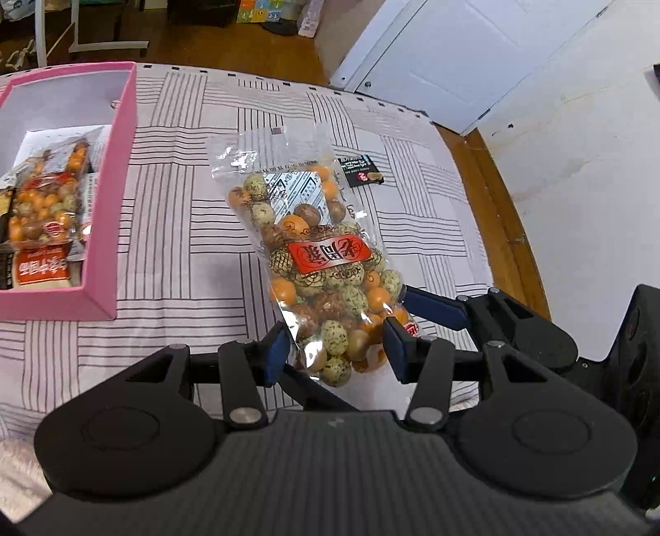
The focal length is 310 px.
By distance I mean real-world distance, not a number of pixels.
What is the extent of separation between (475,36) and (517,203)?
94.9 centimetres

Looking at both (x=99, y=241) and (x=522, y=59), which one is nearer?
(x=99, y=241)

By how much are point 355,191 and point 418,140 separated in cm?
26.7

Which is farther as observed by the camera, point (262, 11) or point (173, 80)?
point (262, 11)

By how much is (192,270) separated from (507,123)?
1879 mm

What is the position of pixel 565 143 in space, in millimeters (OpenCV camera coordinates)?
(1219, -586, 1207)

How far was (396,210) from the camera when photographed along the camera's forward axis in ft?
1.622

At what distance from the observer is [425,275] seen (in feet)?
1.522

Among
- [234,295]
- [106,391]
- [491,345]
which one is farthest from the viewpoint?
[234,295]

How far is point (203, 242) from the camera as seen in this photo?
33.5 centimetres

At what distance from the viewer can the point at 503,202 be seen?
5.256 feet

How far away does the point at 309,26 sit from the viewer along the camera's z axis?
4.641 ft

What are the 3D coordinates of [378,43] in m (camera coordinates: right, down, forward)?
(0.200, -0.951, 1.142)

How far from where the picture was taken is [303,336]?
0.473 ft

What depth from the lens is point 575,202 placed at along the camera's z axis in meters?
1.196

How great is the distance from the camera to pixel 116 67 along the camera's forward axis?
0.251 meters

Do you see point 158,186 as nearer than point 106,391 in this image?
No

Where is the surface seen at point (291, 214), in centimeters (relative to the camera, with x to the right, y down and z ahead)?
(-2.5, -2.4, 17.7)

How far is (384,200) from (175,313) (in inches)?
13.90

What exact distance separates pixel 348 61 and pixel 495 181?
1093 mm

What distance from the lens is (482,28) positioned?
103.3cm

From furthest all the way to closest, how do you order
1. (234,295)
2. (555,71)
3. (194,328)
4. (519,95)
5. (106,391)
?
(519,95) → (555,71) → (234,295) → (194,328) → (106,391)

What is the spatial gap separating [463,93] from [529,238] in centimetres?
89.2
